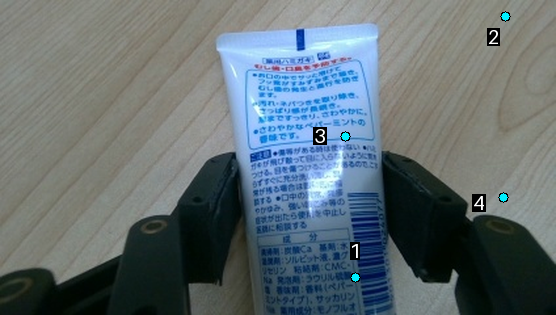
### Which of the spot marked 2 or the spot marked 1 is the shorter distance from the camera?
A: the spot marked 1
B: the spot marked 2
A

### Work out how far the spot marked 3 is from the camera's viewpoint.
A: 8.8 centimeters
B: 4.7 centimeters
A

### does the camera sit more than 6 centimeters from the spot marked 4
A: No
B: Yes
B

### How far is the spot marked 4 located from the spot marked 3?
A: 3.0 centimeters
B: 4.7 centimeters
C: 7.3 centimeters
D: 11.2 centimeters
C

